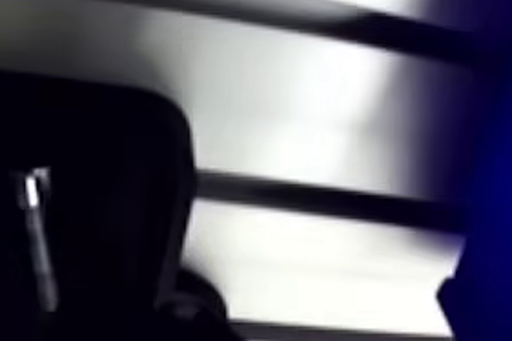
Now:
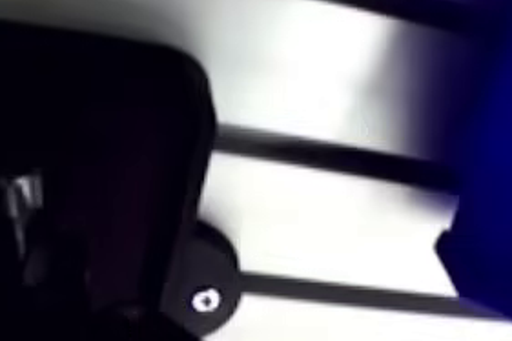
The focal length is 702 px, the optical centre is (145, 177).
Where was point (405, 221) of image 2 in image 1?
[403, 264]
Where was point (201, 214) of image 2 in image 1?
[183, 262]
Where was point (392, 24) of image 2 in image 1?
[392, 58]
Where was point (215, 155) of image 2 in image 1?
[198, 204]
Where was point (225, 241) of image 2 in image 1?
[209, 289]
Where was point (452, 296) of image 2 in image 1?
[455, 335]
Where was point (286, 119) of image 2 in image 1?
[277, 163]
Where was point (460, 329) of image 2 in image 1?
out of view
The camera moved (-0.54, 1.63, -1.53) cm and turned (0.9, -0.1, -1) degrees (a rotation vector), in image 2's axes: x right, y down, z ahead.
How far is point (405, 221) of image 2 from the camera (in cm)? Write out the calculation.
Same point in image 1: (403, 264)
Lens distortion: too large to triangulate
Depth ≈ 21.4 cm
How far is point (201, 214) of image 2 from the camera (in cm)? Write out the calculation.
Same point in image 1: (183, 262)
Lens distortion: small
Corrected for the turn = (183, 262) rotated by (-0.9, 0.1, 1) degrees = (183, 274)
Parallax in y = 274 − 214 = 60 px
Pixels from centre = 274 − 177 = 97 px
Depth = (focal length × move down − pixels from centre × move ahead) / parallax = (702 × 1.63 − 97 × (-1.53)) / 60 = (1144.26 − (-148.41)) / 60 = 1292.67 / 60 = 21.5 cm
